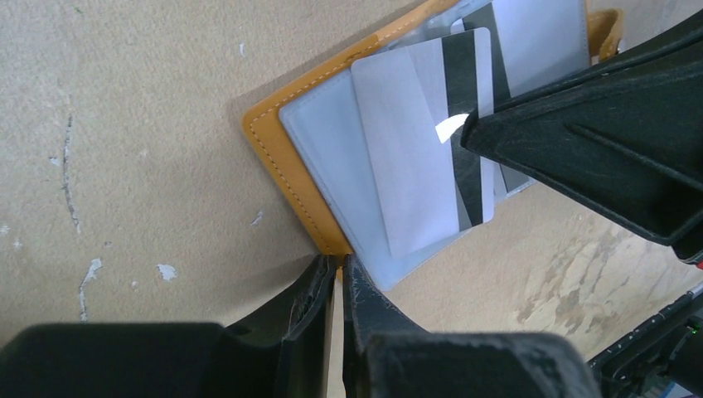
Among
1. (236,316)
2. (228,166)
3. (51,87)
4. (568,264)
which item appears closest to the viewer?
(51,87)

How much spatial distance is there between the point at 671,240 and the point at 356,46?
129 mm

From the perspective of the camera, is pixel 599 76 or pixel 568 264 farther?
pixel 568 264

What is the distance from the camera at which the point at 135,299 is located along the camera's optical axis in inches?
4.92

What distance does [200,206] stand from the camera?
0.124 metres

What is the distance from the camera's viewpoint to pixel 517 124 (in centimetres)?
13.5

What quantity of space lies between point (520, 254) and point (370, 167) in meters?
0.127

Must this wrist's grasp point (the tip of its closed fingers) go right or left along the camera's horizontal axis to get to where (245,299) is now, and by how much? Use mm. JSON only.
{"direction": "left", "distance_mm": 37}

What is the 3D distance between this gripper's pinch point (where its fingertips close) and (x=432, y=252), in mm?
45

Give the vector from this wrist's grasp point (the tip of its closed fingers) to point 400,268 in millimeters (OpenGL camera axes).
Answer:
(27, -4, -11)

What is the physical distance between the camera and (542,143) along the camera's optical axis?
135 millimetres

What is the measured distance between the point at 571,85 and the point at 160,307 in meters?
0.171

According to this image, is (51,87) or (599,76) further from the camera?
(599,76)

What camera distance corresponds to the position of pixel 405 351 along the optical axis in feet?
0.103

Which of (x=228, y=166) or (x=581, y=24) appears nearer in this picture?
(x=228, y=166)

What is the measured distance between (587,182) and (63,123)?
0.175m

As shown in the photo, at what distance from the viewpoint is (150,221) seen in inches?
4.67

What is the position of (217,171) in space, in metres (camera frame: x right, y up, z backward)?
(-0.048, 0.011, -0.122)

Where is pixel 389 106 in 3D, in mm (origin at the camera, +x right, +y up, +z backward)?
(12, 35, -132)

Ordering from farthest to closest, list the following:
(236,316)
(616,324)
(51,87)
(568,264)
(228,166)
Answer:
(616,324)
(568,264)
(236,316)
(228,166)
(51,87)

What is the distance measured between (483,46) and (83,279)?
0.164 metres

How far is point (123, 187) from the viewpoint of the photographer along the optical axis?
4.40 inches

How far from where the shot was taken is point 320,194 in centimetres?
13.6

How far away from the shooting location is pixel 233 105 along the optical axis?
11.8 centimetres

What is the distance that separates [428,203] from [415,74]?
0.053 meters

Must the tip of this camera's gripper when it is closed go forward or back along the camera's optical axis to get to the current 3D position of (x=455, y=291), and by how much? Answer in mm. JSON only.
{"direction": "forward", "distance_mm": 49}

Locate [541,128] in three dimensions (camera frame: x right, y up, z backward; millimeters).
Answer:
(69, 28, -132)
